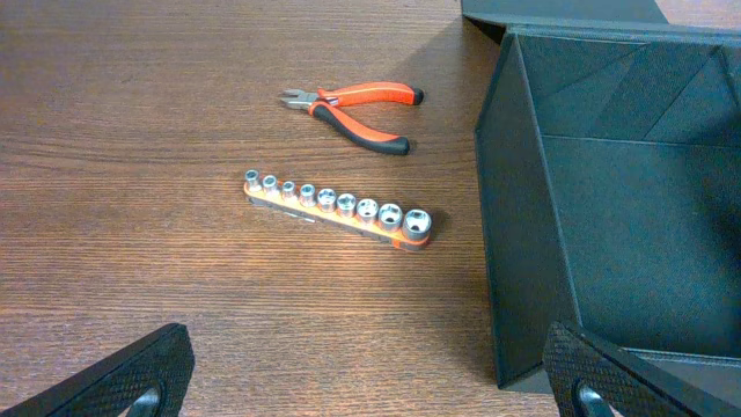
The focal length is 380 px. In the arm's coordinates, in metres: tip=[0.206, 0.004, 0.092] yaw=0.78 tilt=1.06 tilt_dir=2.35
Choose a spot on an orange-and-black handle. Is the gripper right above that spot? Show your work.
Orange-and-black handle: at (376, 140)
Going straight down, the gripper lands at: (366, 401)
Offset right in the image ≈ 0.003 m
Offset up in the image ≈ 0.163 m
Image right, in the arm's axes = (cos(yaw), sin(yaw)) = (cos(0.78), sin(0.78)) = (0.711, 0.703)
Image up, in the arm's axes = (-sin(yaw), cos(yaw)) = (-0.703, 0.711)
Move = offset right * image right + offset up * image up = 0.003 * (0.711, 0.703) + 0.163 * (-0.703, 0.711) = (-0.112, 0.118) m
Goal = tip + move = (0.206, 0.004) + (-0.112, 0.118) = (0.094, 0.122) m
Length of the move = sqrt((-0.112)^2 + 0.118^2) = 0.163 m
Lined up (within 0.02 m)? 0.163 >= 0.02, so no
